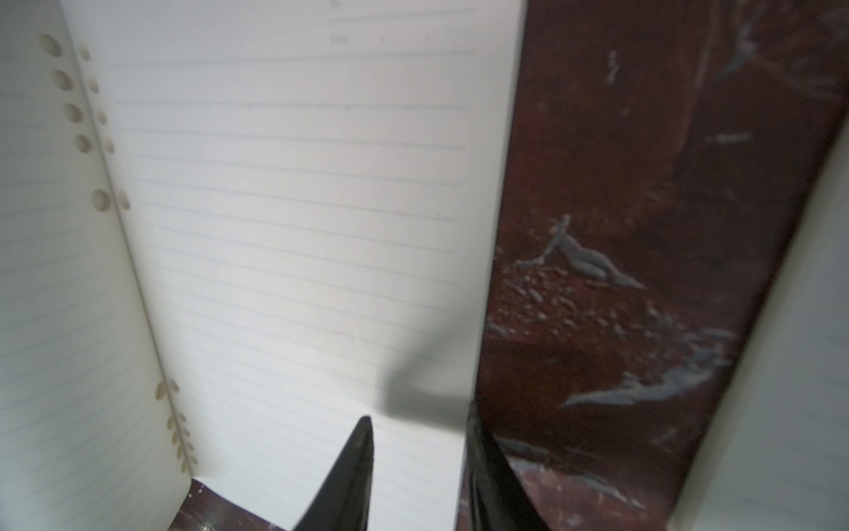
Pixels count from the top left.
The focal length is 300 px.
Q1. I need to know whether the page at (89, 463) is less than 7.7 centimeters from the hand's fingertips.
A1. no

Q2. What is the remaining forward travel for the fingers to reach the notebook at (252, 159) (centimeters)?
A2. 2.7 centimeters

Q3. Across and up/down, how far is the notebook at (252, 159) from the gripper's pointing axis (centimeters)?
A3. left: 4.9 centimeters, then up: 7.4 centimeters

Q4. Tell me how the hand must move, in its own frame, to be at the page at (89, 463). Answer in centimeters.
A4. left: 12.6 centimeters, then down: 2.7 centimeters, then forward: 0.6 centimeters

